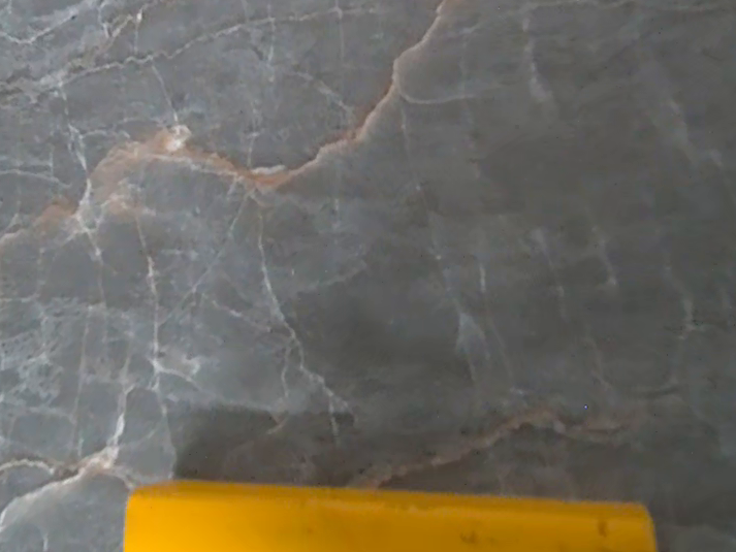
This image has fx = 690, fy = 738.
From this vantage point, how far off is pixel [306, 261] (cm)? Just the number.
14.1
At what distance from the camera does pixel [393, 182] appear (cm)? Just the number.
13.8
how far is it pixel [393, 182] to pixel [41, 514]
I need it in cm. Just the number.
10.0
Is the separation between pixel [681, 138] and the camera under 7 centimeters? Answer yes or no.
no
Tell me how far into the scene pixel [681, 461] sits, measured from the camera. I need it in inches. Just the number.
4.7
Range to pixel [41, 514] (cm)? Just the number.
15.2
